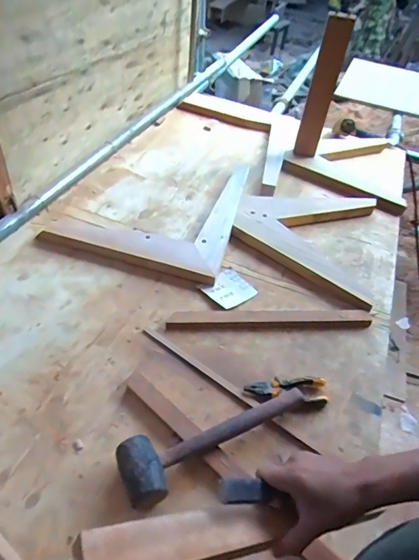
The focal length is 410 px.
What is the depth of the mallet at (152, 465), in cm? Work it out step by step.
Edges: (130, 502), (296, 388)
Physical span parallel to the image plane: about 33.9 cm
Span in pixels = sqrt((296 - 130)^2 + (502 - 388)^2) = 201 px
Depth = focal length * physical span / span in pixels = 410 * 33.9 / 201 = 69.1 cm
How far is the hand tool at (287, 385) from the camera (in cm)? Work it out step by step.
Edges: (243, 390), (326, 396)
Physical span parallel to the image plane: about 16.0 cm
Span in pixels = sqrt((326 - 243)^2 + (396 - 390)^2) = 83 px
Depth = focal length * physical span / span in pixels = 410 * 16.0 / 83 = 79.0 cm
